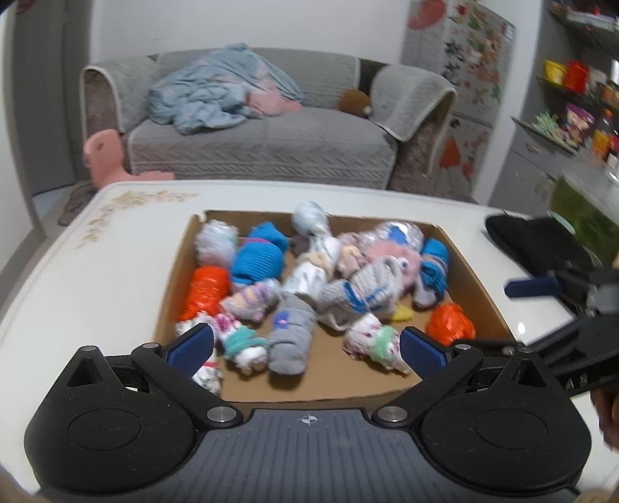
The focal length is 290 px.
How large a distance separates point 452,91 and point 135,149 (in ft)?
4.414

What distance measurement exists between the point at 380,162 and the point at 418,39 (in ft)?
3.009

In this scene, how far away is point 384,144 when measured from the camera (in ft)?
3.758

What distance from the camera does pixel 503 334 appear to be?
0.775 feet

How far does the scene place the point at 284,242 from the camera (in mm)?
313

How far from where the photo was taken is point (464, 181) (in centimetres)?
155.5

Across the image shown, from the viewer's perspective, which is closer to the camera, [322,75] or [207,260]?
[207,260]

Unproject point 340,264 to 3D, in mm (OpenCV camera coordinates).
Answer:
(35, 3, 318)

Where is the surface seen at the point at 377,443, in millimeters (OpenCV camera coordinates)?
(14, 36, 48)

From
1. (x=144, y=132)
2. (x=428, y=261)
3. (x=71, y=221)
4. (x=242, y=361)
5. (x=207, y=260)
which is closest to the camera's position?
(x=242, y=361)

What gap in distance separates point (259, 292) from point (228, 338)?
0.182 feet

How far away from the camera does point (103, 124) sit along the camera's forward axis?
896mm

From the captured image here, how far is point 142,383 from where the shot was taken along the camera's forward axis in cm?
7.8

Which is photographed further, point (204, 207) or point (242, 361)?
point (204, 207)

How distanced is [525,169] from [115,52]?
2504mm

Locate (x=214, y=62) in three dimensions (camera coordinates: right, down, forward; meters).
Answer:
(-0.478, -1.012, 1.155)

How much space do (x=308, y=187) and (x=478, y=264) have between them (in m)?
0.327

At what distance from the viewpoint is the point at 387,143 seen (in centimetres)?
114.8

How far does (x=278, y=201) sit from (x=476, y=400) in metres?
0.440

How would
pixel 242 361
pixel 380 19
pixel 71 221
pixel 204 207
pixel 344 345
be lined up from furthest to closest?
pixel 380 19
pixel 71 221
pixel 204 207
pixel 344 345
pixel 242 361

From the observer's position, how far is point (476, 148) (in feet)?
4.645

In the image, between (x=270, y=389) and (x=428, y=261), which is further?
(x=428, y=261)

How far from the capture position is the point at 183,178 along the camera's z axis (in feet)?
3.607
